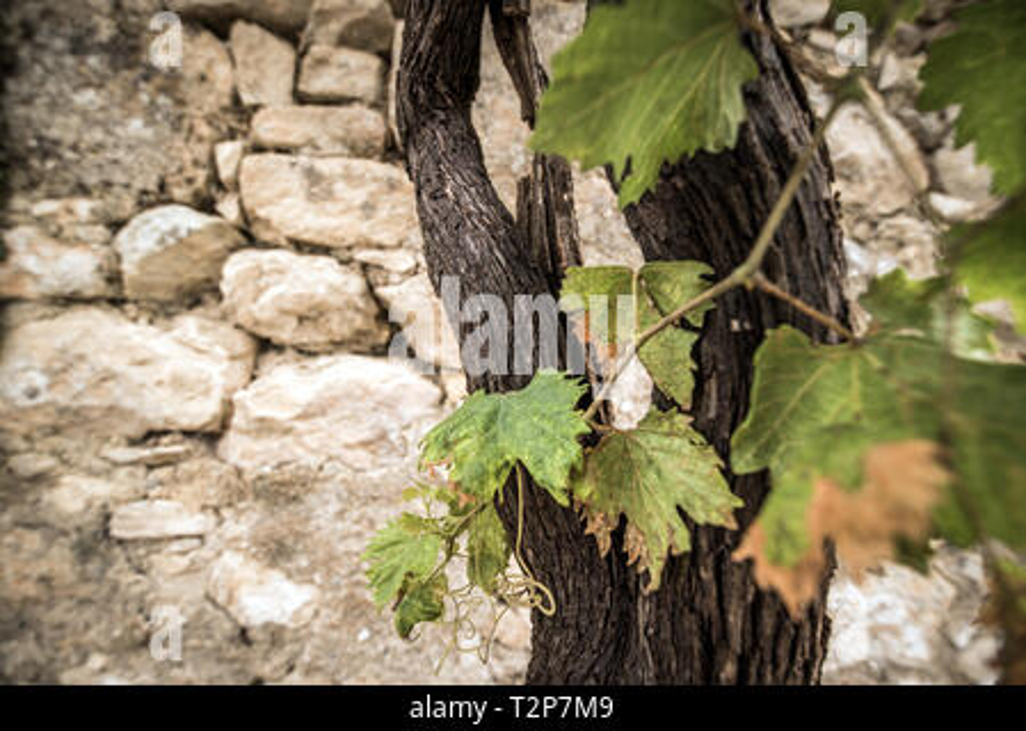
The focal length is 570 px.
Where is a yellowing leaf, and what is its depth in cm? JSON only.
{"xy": [853, 519], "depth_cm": 25.7}
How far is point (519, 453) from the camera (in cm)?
41.9
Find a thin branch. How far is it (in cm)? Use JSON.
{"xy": [736, 272], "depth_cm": 33.7}
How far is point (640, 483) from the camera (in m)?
0.440
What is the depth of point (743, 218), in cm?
44.5
